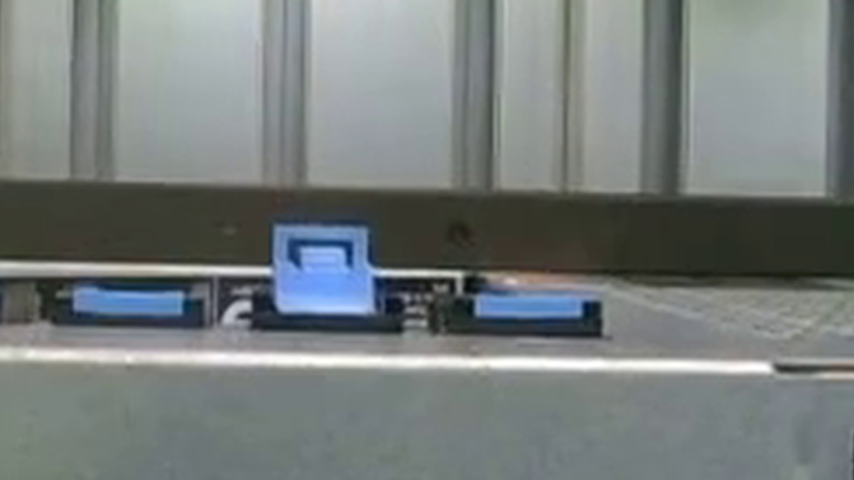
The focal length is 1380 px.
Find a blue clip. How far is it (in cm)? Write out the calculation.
Location: (320, 261)
Edge pixels: (274, 269), (372, 269)
Apparent span = 372 - 274 = 98 px
Actual span: about 1.1 cm
Depth = focal length * actual span / apparent span = 1380 * 1.1 / 98 = 15.5 cm
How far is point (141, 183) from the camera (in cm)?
27.3
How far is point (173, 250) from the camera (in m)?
0.271
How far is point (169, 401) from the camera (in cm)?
11.7
